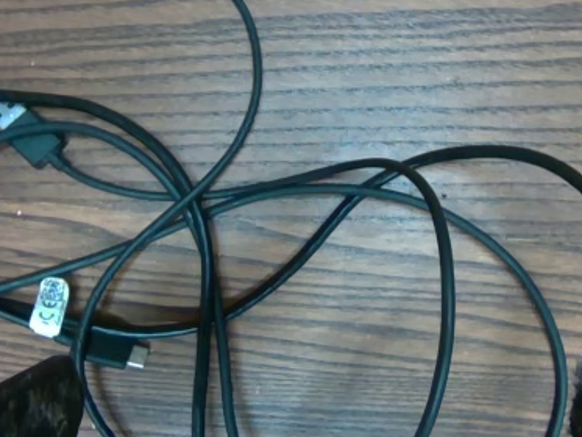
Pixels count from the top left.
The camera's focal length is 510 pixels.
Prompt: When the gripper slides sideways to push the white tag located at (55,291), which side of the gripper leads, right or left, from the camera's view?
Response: left

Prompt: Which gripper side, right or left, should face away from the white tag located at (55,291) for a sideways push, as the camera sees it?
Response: right

